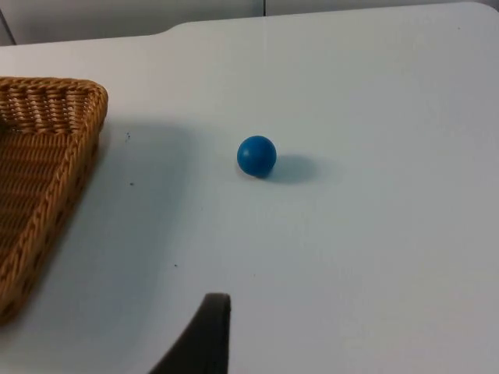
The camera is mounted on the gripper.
Query: Next, the distance between the basket at x=47, y=140 and the small blue ball at x=256, y=154. Measure in inches. Roughly is fine. Format: JSON
Result: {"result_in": 10}
Query: would the small blue ball be more than 1 inch across
Format: JSON
Result: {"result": true}
Query: depth from camera for the basket
Measure in inches. Roughly is fine. Format: JSON
Result: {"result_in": 22}
Query: How far is the small blue ball from me, looking through this camera, in inches? Roughly is fine. Format: JSON
Result: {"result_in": 20}
